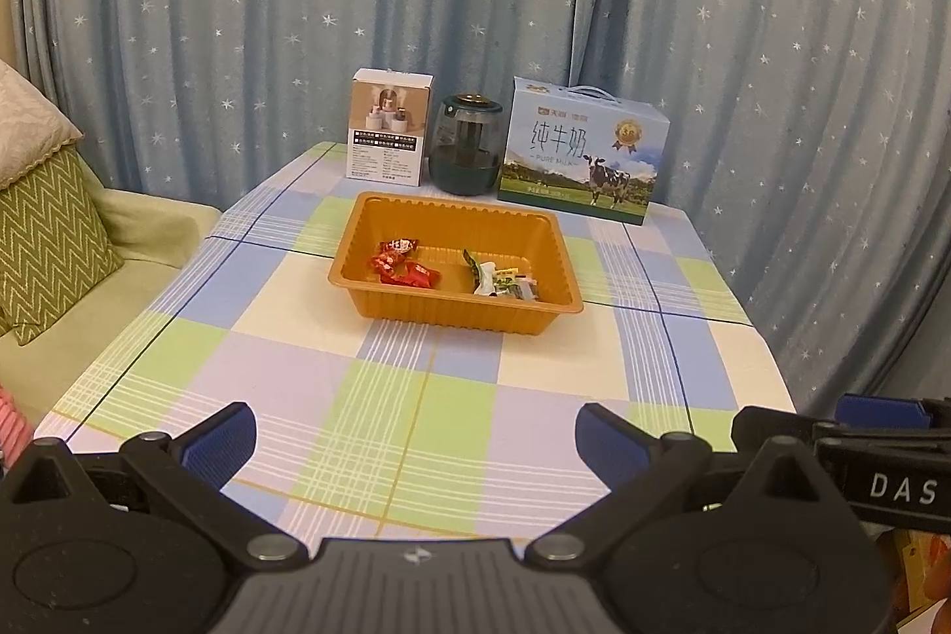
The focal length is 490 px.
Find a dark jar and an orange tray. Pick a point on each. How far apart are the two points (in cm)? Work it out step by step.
Dark jar: pixel (467, 143), depth ≈ 80.9 cm
Orange tray: pixel (456, 313), depth ≈ 54.1 cm
Offset across the image ≈ 27.9 cm
Depth offset = 80.9 − 54.1 = 26.8 cm
Straight-line distance = √(offset across the image² + depth offset²) = √(27.9² + 26.8²) = 38.7 cm
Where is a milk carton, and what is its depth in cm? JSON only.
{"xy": [583, 156], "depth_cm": 78.6}
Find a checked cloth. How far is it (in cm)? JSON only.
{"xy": [429, 398], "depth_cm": 47.4}
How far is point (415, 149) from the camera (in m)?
0.835
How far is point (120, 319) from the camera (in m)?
0.989
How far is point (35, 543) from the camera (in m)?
0.047
